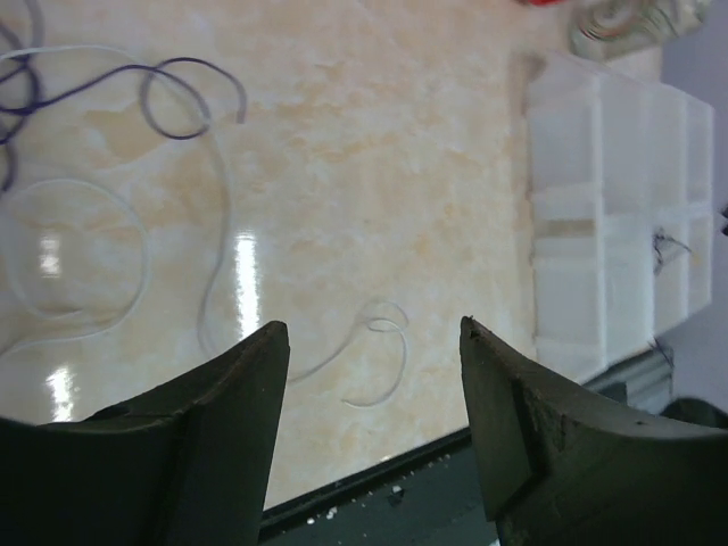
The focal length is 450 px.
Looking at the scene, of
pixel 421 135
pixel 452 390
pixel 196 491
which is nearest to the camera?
pixel 196 491

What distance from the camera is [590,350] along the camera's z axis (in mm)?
447

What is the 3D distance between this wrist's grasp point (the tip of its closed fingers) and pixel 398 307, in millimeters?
221

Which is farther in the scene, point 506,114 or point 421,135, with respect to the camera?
point 506,114

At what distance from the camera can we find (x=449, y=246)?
0.40 m

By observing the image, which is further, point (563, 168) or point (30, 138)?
point (563, 168)

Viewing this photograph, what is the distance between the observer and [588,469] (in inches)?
2.31

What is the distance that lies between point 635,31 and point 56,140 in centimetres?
54.0

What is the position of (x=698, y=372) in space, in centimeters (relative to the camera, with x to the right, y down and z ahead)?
(56.6, 17.0, 75.6)

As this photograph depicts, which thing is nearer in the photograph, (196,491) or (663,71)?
(196,491)

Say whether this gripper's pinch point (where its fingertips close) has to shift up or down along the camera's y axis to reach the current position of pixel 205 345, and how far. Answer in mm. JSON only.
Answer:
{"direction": "down", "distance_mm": 24}

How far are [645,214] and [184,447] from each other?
54.6 centimetres

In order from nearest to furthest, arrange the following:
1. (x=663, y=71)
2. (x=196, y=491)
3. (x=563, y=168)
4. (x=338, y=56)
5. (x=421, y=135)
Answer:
(x=196, y=491), (x=338, y=56), (x=421, y=135), (x=563, y=168), (x=663, y=71)

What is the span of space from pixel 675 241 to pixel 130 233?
0.62 m

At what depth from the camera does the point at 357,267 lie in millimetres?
340

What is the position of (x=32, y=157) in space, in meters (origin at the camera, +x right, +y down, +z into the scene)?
(-0.163, -0.056, 0.212)

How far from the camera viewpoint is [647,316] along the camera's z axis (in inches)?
19.85

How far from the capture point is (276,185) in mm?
295

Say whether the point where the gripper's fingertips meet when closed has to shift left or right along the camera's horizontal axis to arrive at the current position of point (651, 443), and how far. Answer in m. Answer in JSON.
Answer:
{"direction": "right", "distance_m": 0.028}

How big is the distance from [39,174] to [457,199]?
311 mm

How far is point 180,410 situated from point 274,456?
9.88 inches

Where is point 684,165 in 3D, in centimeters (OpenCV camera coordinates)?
(40.2, -13.9, 56.2)

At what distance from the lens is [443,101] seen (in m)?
0.39

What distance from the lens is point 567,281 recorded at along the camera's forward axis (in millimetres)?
461

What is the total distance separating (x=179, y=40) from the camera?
252mm

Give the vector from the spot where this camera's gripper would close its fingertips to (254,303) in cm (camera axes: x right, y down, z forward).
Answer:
(-7.6, 0.0, 13.9)
